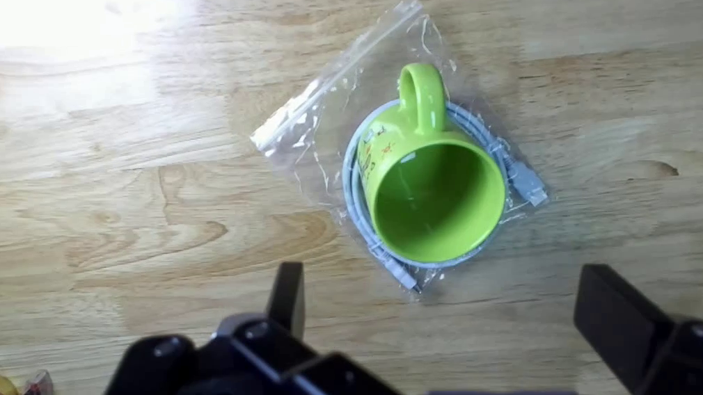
**Question:** Are the camera and the wooden worktop at pixel x=74, y=281 separated by more than 32 cm? Yes or no?
**Answer:** yes

**Question:** How far does the camera sit from the surface at x=296, y=35? Reply in plain English.
**Answer:** Measured from the camera, the surface at x=296, y=35 is 39.1 cm away.

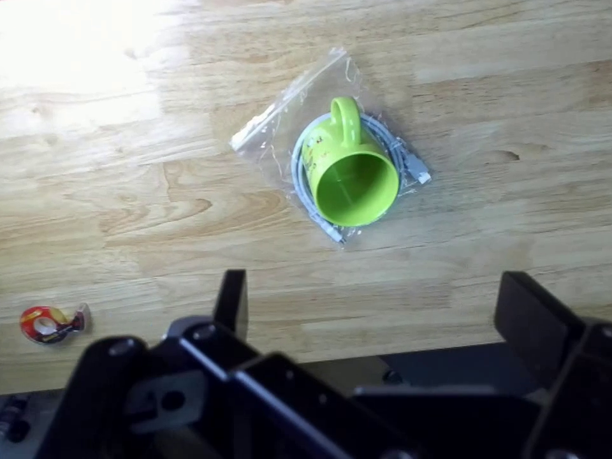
**Question:** Are the camera and the surface at x=190, y=403 separated by more than 5.9 cm? Yes or no?
**Answer:** yes

**Question:** How far does the camera sit from the surface at x=302, y=165? Reply in plain English.
**Answer:** Measured from the camera, the surface at x=302, y=165 is 54.4 cm away.

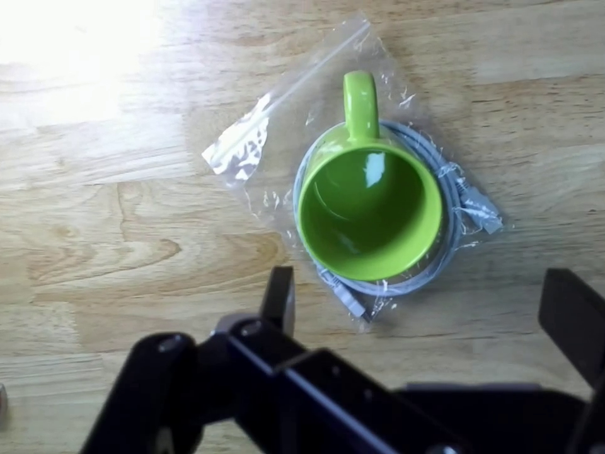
**Question:** Are the camera and the surface at x=421, y=294 separated by more than 20 cm? Yes or no?
**Answer:** yes

**Question:** How far does the camera sit from the surface at x=442, y=80? Reply in plain English.
**Answer:** Measured from the camera, the surface at x=442, y=80 is 34.3 cm away.

